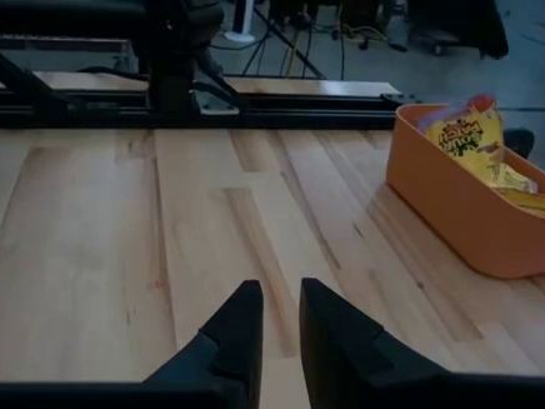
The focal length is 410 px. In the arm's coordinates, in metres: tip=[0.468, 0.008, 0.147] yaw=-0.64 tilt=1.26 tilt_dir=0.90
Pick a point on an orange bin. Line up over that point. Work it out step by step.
Orange bin: at (490, 219)
Going straight down, the gripper lands: below the image
Offset right in the image ~ 0.207 m
Offset up in the image ~ 0.186 m
Image right, in the arm's axes = (cos(yaw), sin(yaw)) = (cos(-0.64), sin(-0.64)) = (0.802, -0.597)
Image up, in the arm's axes = (-sin(yaw), cos(yaw)) = (0.597, 0.802)
Move = offset right * image right + offset up * image up = 0.207 * (0.802, -0.597) + 0.186 * (0.597, 0.802) = (0.277, 0.026) m
Goal = tip + move = (0.468, 0.008) + (0.277, 0.026) = (0.745, 0.034) m
Length of the move = sqrt(0.277**2 + 0.026**2) = 0.278 m
Lined up already (within 0.02 m)? 0.278 >= 0.02, so no
